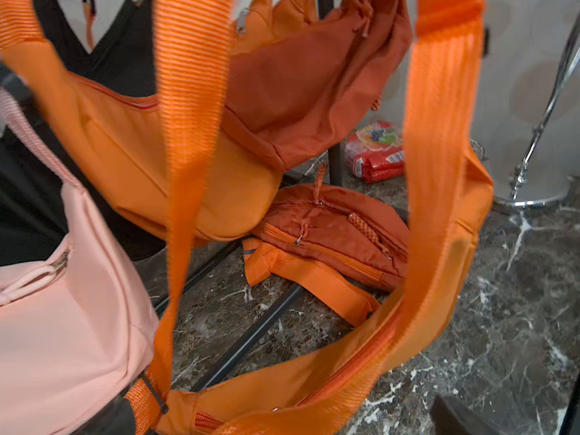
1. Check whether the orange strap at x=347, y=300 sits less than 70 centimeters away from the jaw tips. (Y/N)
Y.
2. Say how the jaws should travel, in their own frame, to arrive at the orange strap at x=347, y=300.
Right: 9.0 centimeters, then down: 16.5 centimeters, then forward: 27.8 centimeters.
